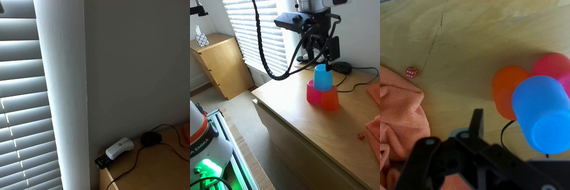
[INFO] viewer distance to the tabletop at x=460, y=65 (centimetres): 34.8
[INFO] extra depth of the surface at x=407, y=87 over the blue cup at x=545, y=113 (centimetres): 17.7
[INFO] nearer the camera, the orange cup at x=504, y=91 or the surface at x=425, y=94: orange cup at x=504, y=91
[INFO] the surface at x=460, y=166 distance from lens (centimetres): 11.7
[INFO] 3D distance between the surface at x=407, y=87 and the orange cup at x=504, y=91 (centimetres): 18.4
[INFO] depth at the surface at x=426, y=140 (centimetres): 11.0
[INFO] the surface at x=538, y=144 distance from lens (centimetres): 19.2
